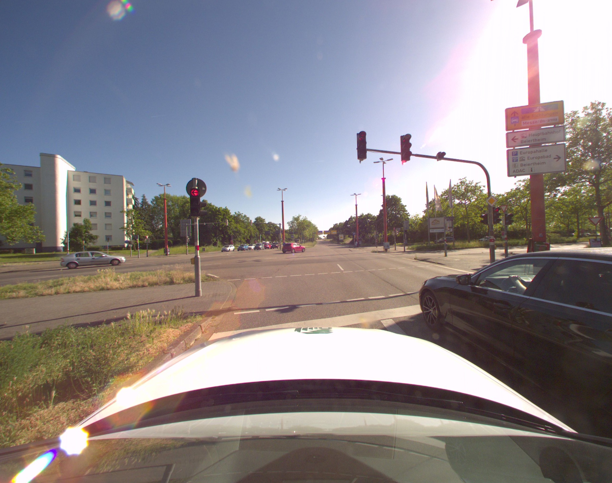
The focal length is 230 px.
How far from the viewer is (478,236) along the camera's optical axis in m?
71.0

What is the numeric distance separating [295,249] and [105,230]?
5275cm

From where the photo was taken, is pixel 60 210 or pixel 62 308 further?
pixel 60 210

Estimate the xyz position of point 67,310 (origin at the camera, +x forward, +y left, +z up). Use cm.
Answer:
(578, 612, -174)

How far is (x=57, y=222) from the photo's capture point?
48176 millimetres

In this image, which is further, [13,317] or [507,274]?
[13,317]

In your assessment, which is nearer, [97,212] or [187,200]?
[97,212]

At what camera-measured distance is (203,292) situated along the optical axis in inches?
281

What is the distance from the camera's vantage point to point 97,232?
2140 inches

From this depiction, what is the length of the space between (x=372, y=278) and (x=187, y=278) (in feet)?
25.6

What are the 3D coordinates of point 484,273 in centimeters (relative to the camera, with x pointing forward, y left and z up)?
(302, -231, -43)

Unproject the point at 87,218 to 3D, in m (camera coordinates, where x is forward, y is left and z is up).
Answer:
(53.53, 52.18, 4.94)

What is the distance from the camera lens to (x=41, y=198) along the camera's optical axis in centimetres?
4706

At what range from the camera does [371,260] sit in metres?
17.6

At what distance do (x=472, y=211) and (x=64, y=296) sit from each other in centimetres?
4673

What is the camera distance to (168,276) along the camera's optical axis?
31.8 ft

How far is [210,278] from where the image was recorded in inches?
390

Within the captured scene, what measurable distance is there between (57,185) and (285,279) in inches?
2609

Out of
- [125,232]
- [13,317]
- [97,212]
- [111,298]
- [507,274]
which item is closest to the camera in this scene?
[507,274]

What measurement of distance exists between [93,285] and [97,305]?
3368mm

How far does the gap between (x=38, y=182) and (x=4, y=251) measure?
15775 millimetres

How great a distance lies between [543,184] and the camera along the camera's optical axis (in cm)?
2673

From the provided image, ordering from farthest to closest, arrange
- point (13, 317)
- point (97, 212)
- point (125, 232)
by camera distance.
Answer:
1. point (125, 232)
2. point (97, 212)
3. point (13, 317)
